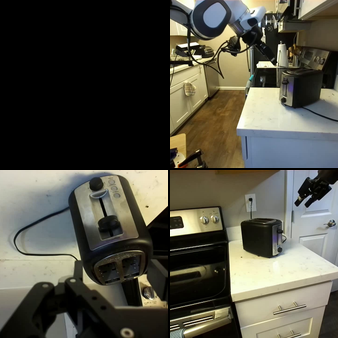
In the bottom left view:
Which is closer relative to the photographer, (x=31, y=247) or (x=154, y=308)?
(x=154, y=308)

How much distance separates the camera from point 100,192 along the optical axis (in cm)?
34.2

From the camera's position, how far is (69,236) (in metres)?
0.57

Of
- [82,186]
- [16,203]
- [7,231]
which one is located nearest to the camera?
[82,186]

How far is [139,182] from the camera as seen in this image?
16.62 inches

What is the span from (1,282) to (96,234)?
43.3 centimetres

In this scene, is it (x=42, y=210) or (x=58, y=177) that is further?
(x=42, y=210)

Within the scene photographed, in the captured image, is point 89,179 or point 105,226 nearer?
point 105,226

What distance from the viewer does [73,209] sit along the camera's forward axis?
0.37 m

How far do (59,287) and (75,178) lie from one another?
320 mm

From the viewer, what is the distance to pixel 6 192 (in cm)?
38.0

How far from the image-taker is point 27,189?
383 mm

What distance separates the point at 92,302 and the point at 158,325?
34mm

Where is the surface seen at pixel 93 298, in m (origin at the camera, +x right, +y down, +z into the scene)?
(0.005, 0.025, 0.095)

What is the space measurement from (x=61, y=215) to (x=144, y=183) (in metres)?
0.23

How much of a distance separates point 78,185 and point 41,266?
375 millimetres

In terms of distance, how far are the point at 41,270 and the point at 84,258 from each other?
38.0cm

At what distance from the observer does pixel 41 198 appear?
411 millimetres

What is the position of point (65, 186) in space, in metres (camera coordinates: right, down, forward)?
(-0.042, -0.155, 0.393)

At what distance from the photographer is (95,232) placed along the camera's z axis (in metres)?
0.32

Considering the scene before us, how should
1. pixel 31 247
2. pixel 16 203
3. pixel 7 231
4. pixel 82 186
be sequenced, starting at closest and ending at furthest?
pixel 82 186, pixel 16 203, pixel 7 231, pixel 31 247

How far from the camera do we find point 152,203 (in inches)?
19.70

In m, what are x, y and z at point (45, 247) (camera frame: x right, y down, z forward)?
(-0.135, -0.024, 0.600)
